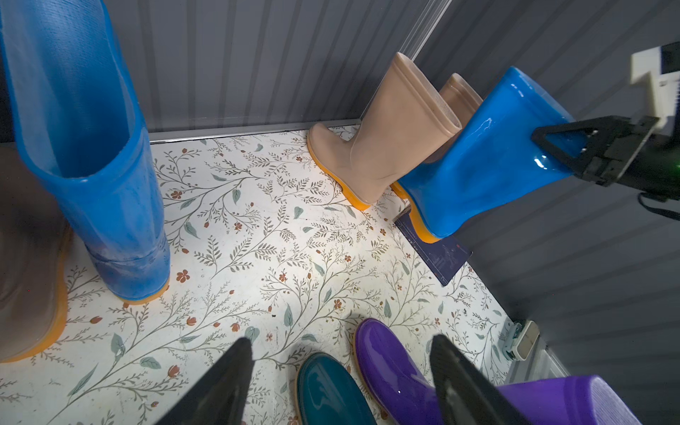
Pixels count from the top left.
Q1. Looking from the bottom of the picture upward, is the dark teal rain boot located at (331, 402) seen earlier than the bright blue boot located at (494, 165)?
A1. Yes.

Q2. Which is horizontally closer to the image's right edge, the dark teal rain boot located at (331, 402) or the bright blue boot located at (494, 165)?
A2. The bright blue boot.

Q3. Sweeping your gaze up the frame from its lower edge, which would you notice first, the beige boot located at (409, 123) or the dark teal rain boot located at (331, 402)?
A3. The dark teal rain boot.

